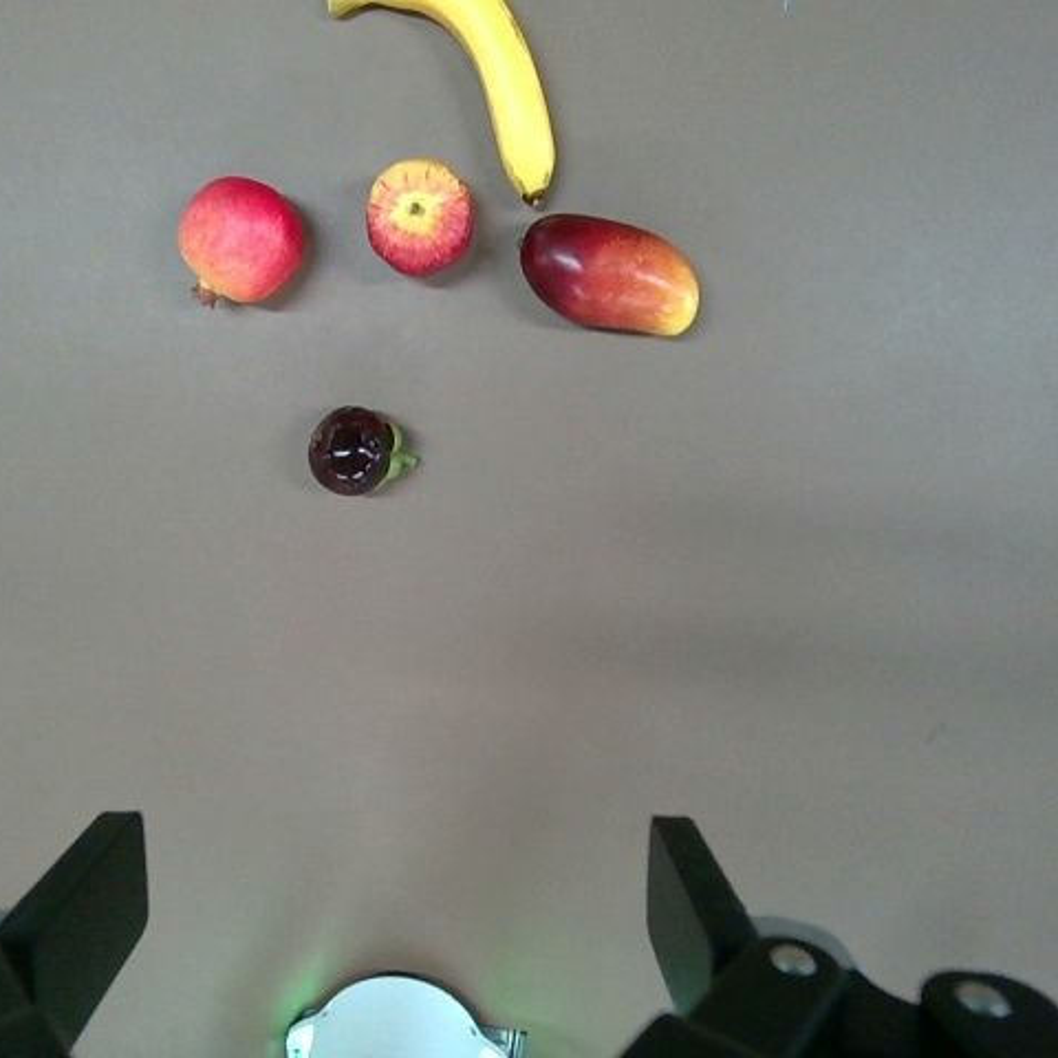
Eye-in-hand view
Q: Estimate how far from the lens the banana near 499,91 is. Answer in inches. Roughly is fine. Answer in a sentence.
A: The banana near 499,91 appears at a camera distance of 22 inches.
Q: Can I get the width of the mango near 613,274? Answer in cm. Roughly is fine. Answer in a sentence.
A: A gripper closing on the mango near 613,274 needs an opening of about 7 centimetres.
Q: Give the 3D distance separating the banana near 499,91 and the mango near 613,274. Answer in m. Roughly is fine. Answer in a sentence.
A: A straight line from the banana near 499,91 to the mango near 613,274 would be 0.14 metres long.
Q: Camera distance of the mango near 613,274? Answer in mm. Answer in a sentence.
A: The distance from the camera to the mango near 613,274 is 543 millimetres.
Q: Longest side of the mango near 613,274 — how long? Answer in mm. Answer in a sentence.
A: The physical length of the mango near 613,274 comes to roughly 118 millimetres.
